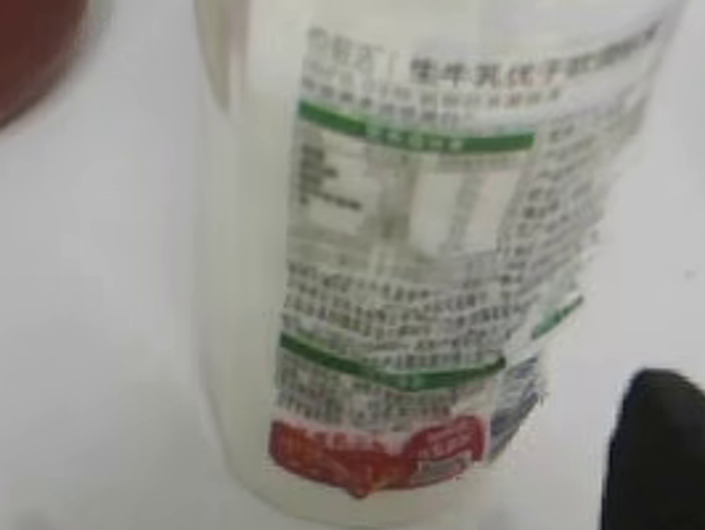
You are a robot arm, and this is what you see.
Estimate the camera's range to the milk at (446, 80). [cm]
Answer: Depth: 12.4cm.
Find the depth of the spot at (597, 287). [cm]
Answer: It's 22.6cm away.
